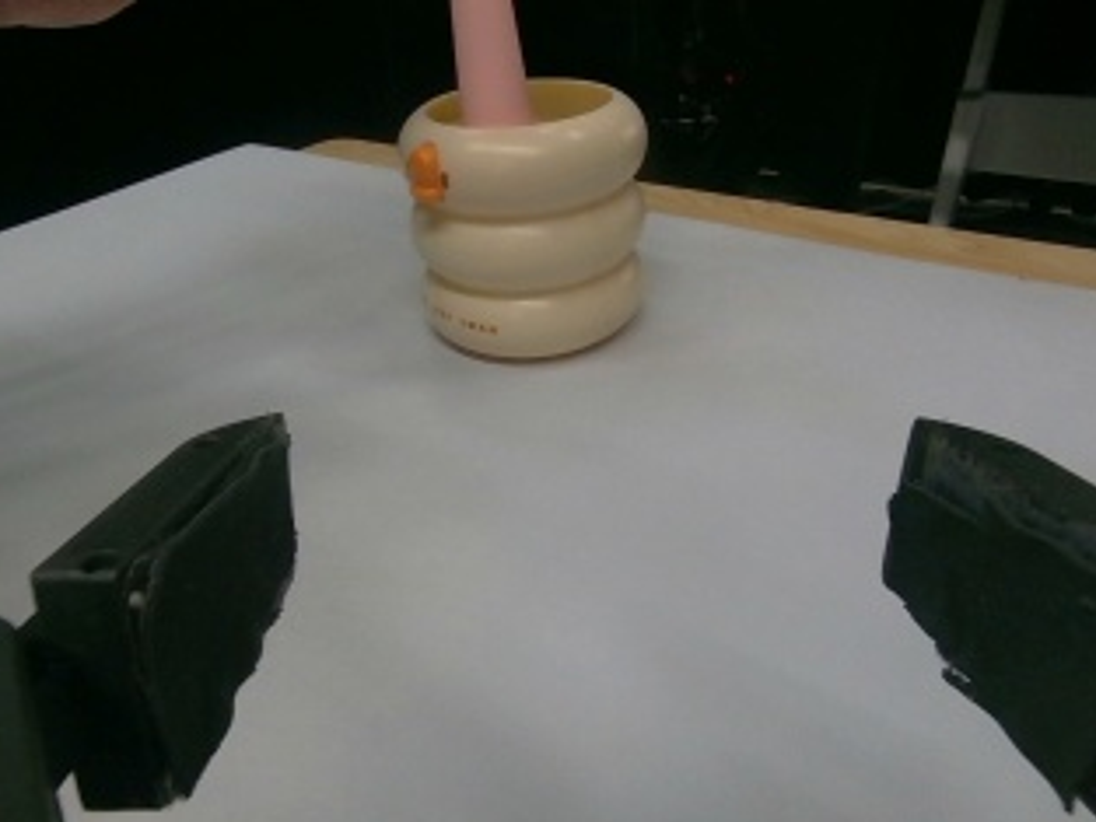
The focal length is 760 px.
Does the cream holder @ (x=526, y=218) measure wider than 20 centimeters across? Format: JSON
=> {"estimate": false}
